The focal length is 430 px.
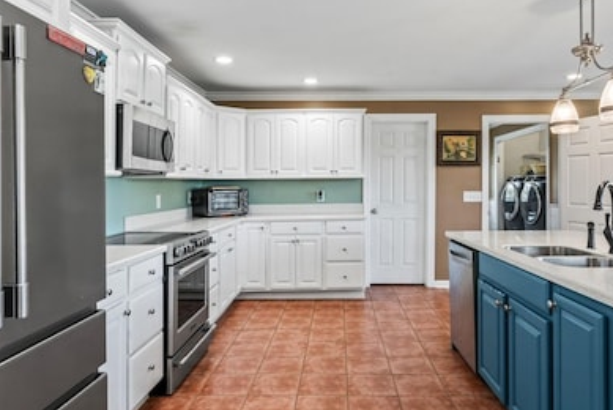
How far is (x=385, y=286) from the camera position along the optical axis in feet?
17.8

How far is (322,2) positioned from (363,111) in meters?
2.36

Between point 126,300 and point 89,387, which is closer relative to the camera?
point 89,387

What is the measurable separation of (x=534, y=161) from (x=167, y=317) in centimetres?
715

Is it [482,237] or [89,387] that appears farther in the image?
[482,237]

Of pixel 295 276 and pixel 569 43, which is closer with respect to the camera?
pixel 569 43

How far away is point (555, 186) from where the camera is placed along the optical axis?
19.0 ft

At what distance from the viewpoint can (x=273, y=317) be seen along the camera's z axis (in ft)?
13.9

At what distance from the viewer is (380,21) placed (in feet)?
9.49

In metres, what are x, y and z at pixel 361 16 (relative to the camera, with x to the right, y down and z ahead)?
(0.37, -1.27, 2.81)

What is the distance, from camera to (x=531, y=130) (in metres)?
6.04

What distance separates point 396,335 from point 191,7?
2.96 metres

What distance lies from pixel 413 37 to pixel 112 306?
2.71m

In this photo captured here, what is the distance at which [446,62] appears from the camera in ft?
12.8

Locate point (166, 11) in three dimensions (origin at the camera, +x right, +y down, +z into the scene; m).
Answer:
(-0.91, -1.27, 2.77)

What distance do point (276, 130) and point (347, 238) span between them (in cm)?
149

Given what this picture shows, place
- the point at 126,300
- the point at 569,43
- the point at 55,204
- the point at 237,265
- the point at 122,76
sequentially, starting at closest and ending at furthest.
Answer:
1. the point at 55,204
2. the point at 126,300
3. the point at 122,76
4. the point at 569,43
5. the point at 237,265

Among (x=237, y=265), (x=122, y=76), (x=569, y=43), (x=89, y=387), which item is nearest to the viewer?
(x=89, y=387)

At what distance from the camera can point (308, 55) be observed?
3.72 metres

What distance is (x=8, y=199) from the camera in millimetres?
1073

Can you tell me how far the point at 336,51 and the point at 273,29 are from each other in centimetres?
71

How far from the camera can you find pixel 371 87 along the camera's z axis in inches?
193

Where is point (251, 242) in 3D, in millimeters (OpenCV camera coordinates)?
(-588, 388, 4693)
